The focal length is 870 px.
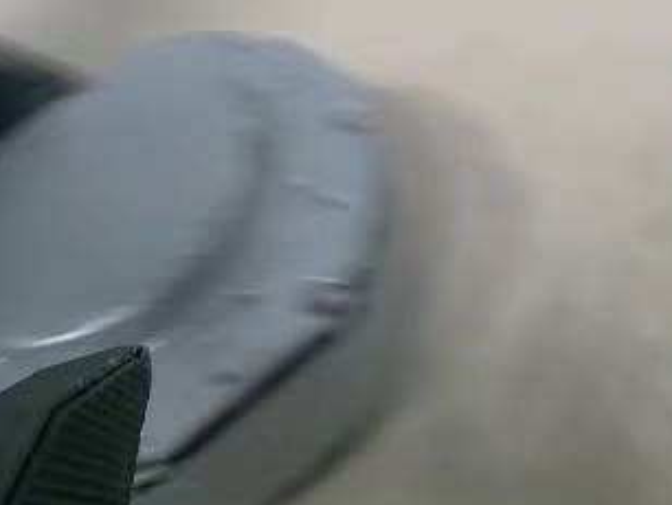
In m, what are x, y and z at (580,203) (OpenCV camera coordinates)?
(0.043, -0.009, 0.153)

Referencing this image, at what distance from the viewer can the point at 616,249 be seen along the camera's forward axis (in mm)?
147

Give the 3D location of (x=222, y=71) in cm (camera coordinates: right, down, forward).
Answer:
(-1.8, -2.9, 14.0)

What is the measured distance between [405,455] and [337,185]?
4.4cm

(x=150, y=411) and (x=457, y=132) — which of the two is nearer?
(x=150, y=411)

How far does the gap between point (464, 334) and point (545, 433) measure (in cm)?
2.2

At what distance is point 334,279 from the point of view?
4.53 inches

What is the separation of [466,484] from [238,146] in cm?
6.0

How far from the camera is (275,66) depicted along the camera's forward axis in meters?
0.140

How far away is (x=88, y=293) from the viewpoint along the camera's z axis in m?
0.120

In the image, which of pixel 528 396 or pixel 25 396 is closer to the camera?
pixel 25 396

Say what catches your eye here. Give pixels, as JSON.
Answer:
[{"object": "lid", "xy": [152, 253]}]

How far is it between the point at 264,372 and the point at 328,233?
21mm

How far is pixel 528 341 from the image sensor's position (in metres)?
0.141

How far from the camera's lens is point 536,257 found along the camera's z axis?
150 mm

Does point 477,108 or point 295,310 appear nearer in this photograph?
point 295,310

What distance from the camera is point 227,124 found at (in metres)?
0.131

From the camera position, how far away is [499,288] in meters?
0.148
